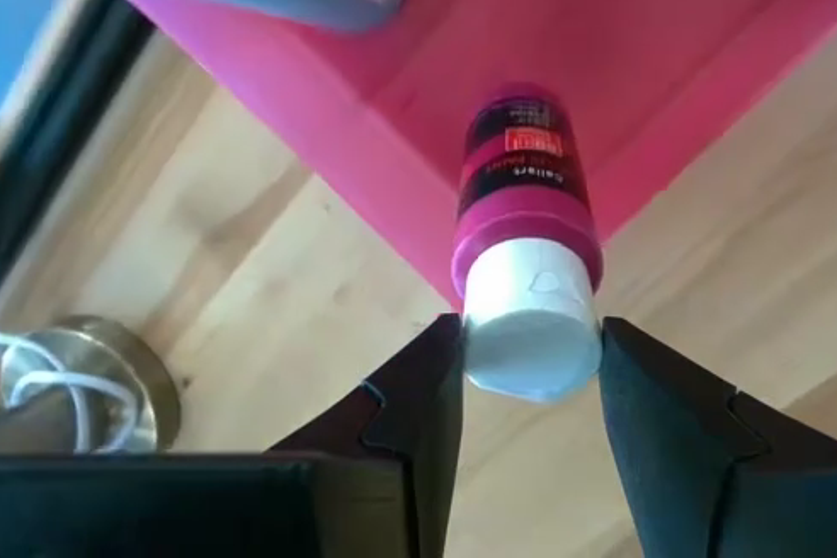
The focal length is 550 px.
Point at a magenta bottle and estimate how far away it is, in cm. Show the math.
Location: (529, 254)
Opposite edges: (455, 243), (597, 243)
Size in pixels = 597 - 455 = 142 px
Actual size ~ 3.0 cm
Depth = focal length * actual size / size in pixels = 550 * 3.0 / 142 = 11.6 cm
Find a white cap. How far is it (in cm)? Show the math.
Location: (533, 347)
Opposite edges: (533, 239), (533, 400)
Size in pixels = 400 - 239 = 161 px
Actual size ~ 3.1 cm
Depth = focal length * actual size / size in pixels = 550 * 3.1 / 161 = 10.6 cm
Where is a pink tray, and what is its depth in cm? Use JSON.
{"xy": [657, 31], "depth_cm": 20.9}
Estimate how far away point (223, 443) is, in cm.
30.3
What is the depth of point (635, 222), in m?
0.231
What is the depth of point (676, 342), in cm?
24.1
